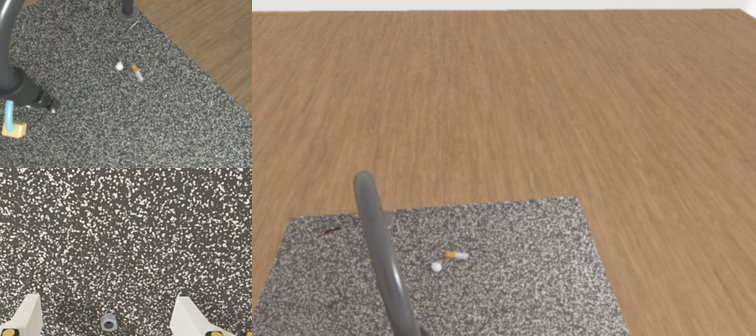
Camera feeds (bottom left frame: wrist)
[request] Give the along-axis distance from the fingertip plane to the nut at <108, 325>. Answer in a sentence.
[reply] The forward offset of the nut at <108, 325> from the gripper's fingertips along the tool axis is 0.9 cm.
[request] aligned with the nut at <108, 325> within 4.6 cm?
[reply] Yep
